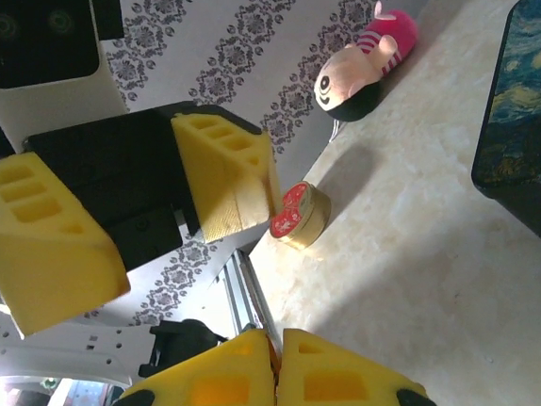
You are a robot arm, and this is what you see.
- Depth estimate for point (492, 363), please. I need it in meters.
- 0.266 metres
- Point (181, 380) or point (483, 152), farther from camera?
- point (483, 152)
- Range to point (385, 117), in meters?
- 0.541 metres
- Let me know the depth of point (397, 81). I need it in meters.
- 0.561 metres
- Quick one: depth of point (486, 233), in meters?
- 0.320 metres
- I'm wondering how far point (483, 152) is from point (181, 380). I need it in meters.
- 0.259 metres
